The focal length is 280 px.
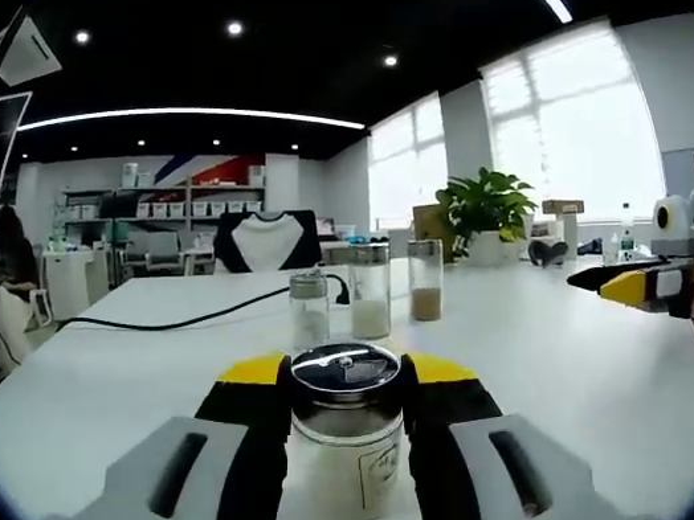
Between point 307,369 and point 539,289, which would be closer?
point 307,369

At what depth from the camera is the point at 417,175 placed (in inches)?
135.15

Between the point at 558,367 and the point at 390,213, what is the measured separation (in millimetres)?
3925

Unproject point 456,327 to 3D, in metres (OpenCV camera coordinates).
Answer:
(0.156, 0.100, 0.372)

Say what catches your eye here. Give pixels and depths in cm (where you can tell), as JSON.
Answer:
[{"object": "glass seasoning bottle", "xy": [345, 450]}, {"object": "potted plant", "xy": [488, 203], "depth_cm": 88.0}, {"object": "white table", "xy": [554, 369], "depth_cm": 20.3}, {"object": "black cable", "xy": [184, 322]}]

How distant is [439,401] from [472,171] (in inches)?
118.27

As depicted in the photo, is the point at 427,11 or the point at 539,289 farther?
the point at 427,11

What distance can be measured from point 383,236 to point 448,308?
12.043 ft

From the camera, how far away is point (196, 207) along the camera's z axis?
14.110ft

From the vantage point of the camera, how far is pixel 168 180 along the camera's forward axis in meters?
4.202

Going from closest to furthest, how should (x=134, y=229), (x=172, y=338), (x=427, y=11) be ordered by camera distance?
(x=172, y=338)
(x=427, y=11)
(x=134, y=229)

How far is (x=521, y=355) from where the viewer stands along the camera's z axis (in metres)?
0.251

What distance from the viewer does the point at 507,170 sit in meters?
2.272

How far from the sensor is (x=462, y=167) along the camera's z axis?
8.917ft

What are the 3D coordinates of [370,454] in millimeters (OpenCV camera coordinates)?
(8, 74, 87)

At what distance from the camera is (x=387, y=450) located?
0.090 metres

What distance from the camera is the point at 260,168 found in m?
4.799

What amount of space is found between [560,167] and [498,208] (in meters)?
1.687
